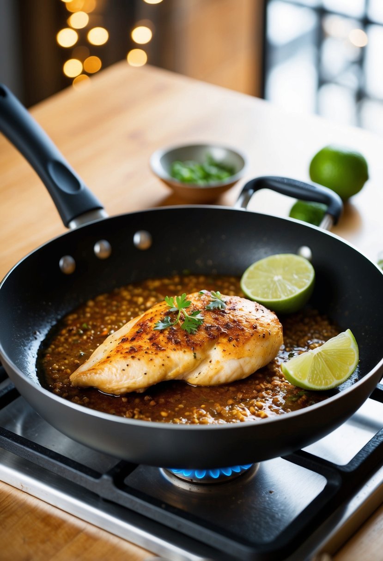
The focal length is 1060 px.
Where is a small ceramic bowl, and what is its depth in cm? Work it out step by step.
Pixel: (199, 156)
Edge pixels: (151, 168), (243, 171)
Span in pixels = sqrt((243 - 151)^2 + (171 - 168)^2) = 92 px
Real span ≈ 9.3 cm
Distance = focal length * real span / span in pixels = 1060 * 9.3 / 92 = 107.2 cm
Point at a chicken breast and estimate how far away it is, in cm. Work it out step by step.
Pixel: (185, 350)
Edge pixels: (70, 377), (281, 326)
Span in pixels = sqrt((281 - 70)^2 + (377 - 326)^2) = 217 px
Real span ≈ 16.4 cm
Distance = focal length * real span / span in pixels = 1060 * 16.4 / 217 = 80.1 cm
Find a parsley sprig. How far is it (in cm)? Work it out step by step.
Pixel: (187, 317)
Edge pixels: (154, 324), (221, 299)
Span in pixels = sqrt((221 - 154)^2 + (324 - 299)^2) = 72 px
Real span ≈ 5.5 cm
Distance = focal length * real span / span in pixels = 1060 * 5.5 / 72 = 81.0 cm
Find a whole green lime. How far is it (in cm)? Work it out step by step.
Pixel: (340, 170)
Edge pixels: (312, 158), (366, 181)
Span in pixels = sqrt((366 - 312)^2 + (181 - 158)^2) = 59 px
Real span ≈ 5.5 cm
Distance = focal length * real span / span in pixels = 1060 * 5.5 / 59 = 98.8 cm
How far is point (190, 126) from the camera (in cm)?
119.3
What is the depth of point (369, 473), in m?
0.746
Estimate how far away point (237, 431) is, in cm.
68.0
